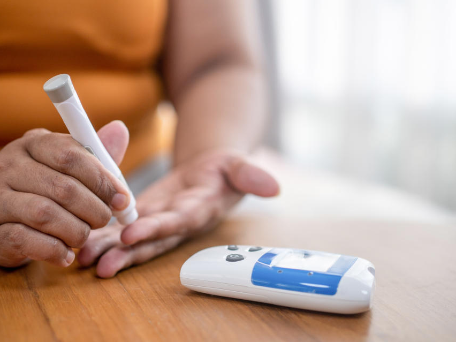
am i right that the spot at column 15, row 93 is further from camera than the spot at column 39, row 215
Yes

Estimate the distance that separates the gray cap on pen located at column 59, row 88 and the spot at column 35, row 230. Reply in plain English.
Straight-line distance, the gray cap on pen located at column 59, row 88 to the spot at column 35, row 230: 8.9 centimeters.

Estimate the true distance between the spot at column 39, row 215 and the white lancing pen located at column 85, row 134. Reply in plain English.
The estimated distance from the white lancing pen located at column 85, row 134 to the spot at column 39, row 215 is 5.5 centimeters.

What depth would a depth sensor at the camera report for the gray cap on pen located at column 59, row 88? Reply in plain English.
From where the picture was taken, the gray cap on pen located at column 59, row 88 is about 36.0 centimeters away.

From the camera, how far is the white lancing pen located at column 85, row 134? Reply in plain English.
From the viewpoint of this photo, the white lancing pen located at column 85, row 134 is 38.6 centimeters away.

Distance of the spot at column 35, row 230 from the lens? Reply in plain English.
The camera is separated from the spot at column 35, row 230 by 39.0 centimeters.

